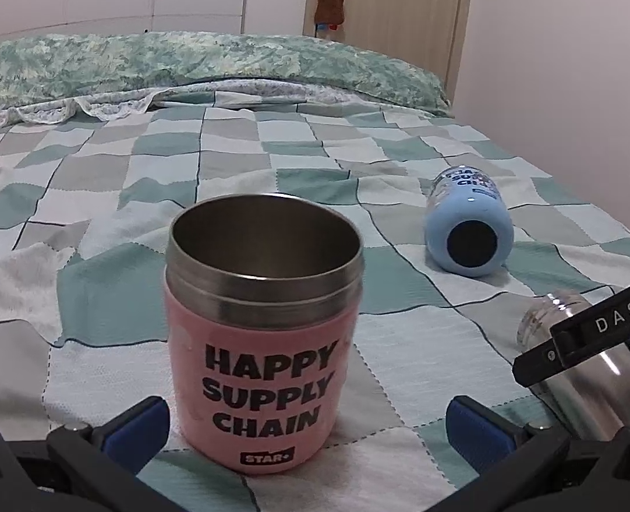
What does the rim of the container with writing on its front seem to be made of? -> Shiny metal, likely steel
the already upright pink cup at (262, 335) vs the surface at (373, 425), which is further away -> the surface at (373, 425)
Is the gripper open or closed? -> Open
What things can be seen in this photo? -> A pink cup, a blue bottle-like container and a silver metal container are on a bed with a checked cover and a green patterned pillow, with parts of a gripper in front.
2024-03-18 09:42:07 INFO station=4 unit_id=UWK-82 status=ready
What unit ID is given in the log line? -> UWK-82
